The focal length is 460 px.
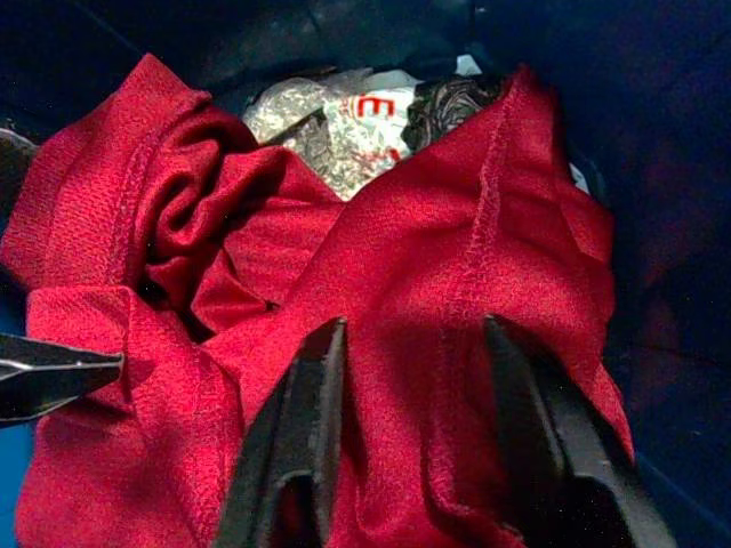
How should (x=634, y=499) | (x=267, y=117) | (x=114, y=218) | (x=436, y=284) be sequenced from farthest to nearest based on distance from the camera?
(x=267, y=117) > (x=114, y=218) > (x=436, y=284) > (x=634, y=499)

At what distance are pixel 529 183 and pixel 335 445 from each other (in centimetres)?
11.2

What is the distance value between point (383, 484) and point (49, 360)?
0.085 m

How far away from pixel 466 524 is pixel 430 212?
7.9 centimetres

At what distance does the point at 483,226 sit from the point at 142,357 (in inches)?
3.92

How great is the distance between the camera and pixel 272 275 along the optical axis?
0.178 meters

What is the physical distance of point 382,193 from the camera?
13.9 centimetres

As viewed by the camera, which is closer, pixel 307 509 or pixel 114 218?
pixel 307 509

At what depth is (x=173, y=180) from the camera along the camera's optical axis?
0.153m

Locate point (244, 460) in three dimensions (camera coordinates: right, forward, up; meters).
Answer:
(-0.019, 0.073, -0.031)

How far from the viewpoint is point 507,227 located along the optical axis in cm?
12.5

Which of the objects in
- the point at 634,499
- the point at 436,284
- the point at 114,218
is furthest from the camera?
the point at 114,218

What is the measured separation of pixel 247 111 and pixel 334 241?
0.775 ft

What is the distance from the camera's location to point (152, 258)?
15.7 centimetres

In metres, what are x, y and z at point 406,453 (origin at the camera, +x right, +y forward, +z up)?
(0.009, 0.103, -0.042)

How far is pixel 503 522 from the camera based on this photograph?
3.91 inches

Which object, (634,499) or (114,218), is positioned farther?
(114,218)

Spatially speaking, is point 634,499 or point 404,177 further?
point 404,177

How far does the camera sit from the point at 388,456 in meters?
0.104

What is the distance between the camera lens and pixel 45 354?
0.370 feet

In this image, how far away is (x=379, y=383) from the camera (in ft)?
0.362

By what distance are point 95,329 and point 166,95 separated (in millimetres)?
87

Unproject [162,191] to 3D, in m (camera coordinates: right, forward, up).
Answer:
(-0.066, 0.150, 0.024)
